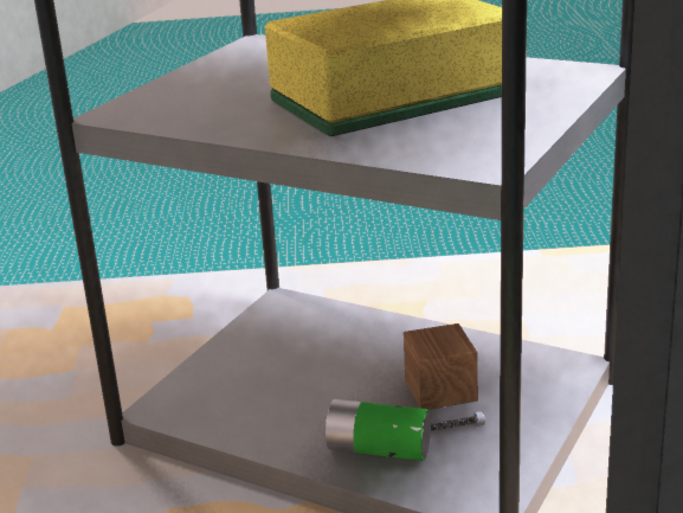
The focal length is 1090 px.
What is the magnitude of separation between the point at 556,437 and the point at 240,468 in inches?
6.51

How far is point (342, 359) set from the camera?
2.129 ft

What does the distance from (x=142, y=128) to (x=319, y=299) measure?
9.32 inches

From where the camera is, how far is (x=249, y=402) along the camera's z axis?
0.614m

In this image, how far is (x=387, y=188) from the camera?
0.454 metres

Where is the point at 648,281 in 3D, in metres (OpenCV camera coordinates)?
(0.064, 0.005, 0.228)

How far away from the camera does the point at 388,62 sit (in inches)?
19.13

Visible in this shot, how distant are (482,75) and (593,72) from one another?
0.236ft

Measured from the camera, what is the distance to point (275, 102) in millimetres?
537

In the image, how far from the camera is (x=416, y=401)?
60.4 centimetres

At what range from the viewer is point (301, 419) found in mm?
596

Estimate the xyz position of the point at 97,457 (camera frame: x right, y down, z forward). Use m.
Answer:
(-0.135, 0.111, 0.600)

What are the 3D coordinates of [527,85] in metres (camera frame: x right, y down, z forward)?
(0.092, -0.084, 0.537)

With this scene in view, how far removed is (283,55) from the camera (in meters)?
0.510

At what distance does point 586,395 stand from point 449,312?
142 millimetres

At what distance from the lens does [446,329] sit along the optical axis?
60.9cm
